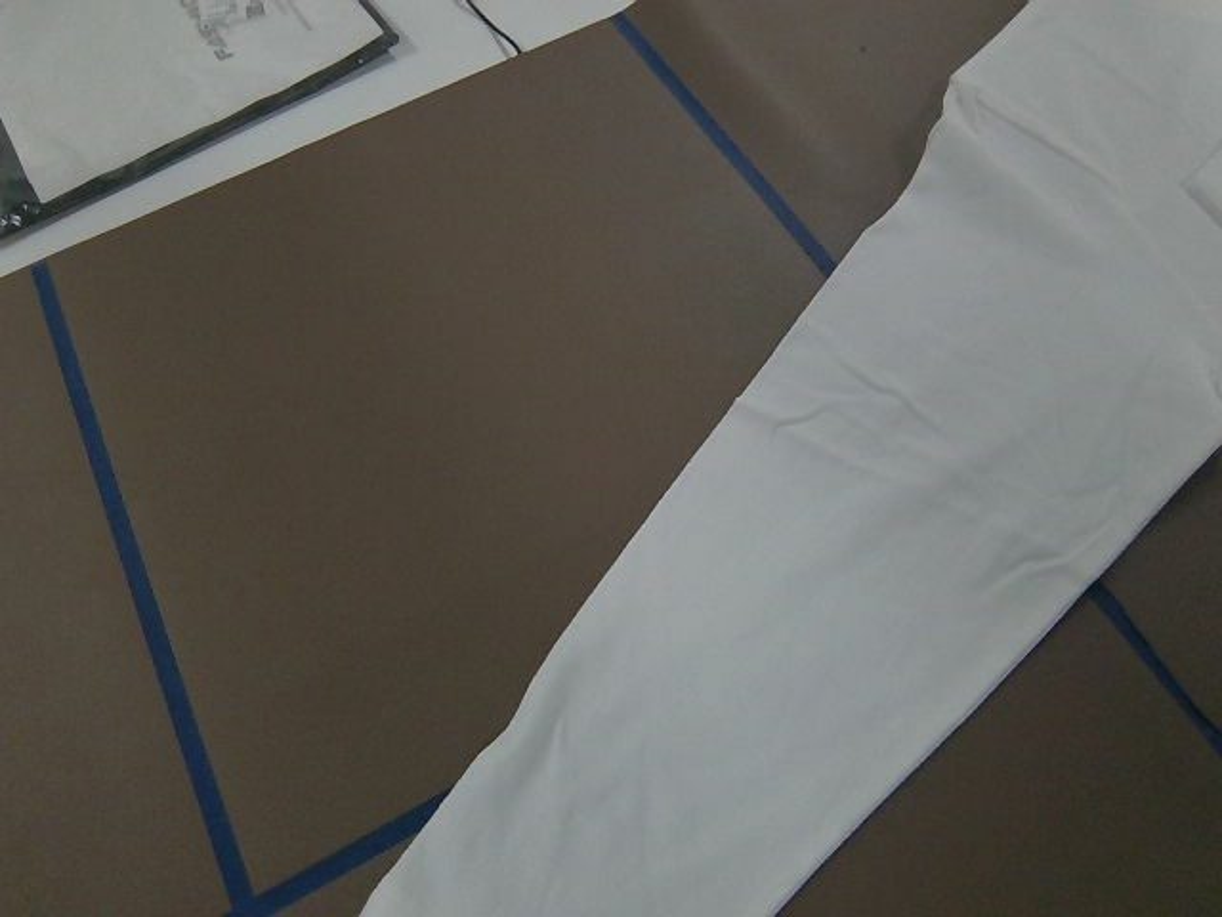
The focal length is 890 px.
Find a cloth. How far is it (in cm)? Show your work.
Position in the image: (990, 396)
Opposite edges: (728, 415), (1039, 636)
Apparent size = √((1039 - 728)² + (636 - 415)²) = 382 px
Physical size ≈ 18.0 cm
Depth = focal length · physical size / apparent size = 890 · 18.0 / 382 = 41.9 cm
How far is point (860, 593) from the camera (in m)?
0.42
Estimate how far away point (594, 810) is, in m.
0.39
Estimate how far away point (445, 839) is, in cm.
38.4
